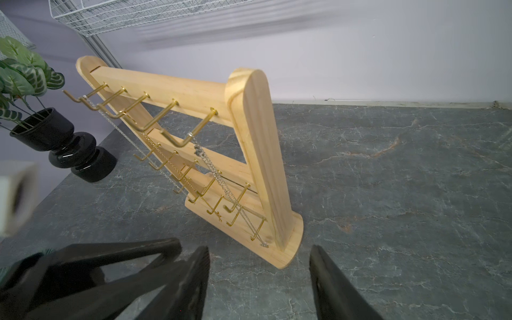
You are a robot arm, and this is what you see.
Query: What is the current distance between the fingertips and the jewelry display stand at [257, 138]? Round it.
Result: Approximately 0.06 m
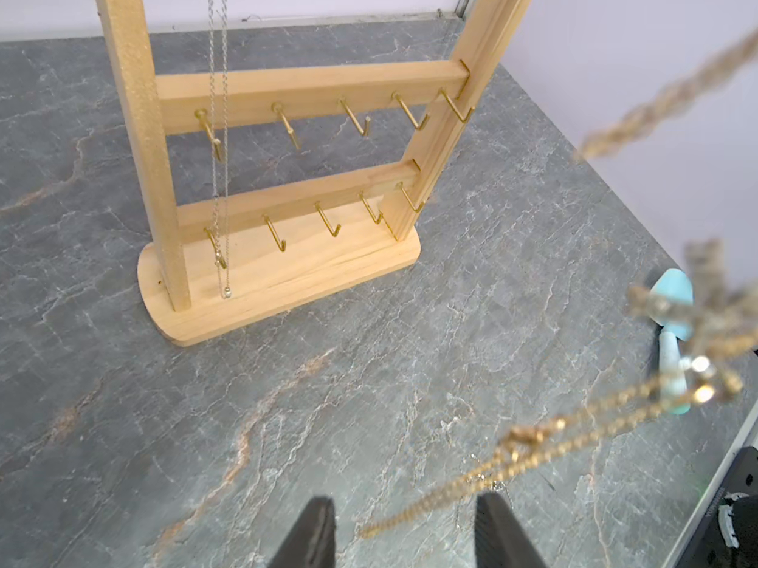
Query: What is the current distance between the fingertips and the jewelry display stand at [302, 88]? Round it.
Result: Approximately 0.21 m
